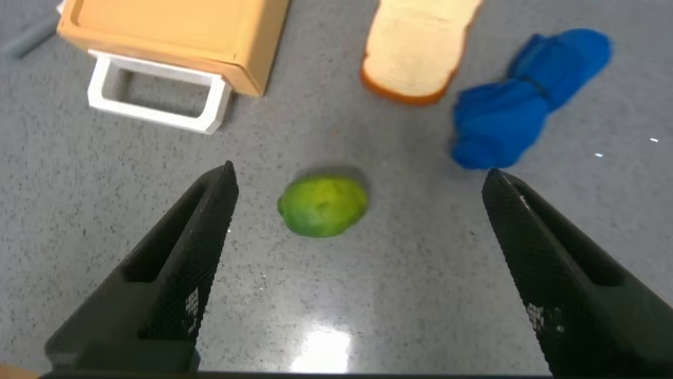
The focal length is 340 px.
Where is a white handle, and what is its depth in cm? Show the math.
Pixel: (204, 124)
Opposite edges: (91, 80), (226, 107)
Apparent span = √((226 - 91)² + (107 - 80)²) = 138 px
True span ≈ 15.1 cm
Depth = focal length · true span / apparent span = 340 · 15.1 / 138 = 37.2 cm
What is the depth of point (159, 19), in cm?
33.0
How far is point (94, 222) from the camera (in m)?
0.391
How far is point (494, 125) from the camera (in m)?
0.315
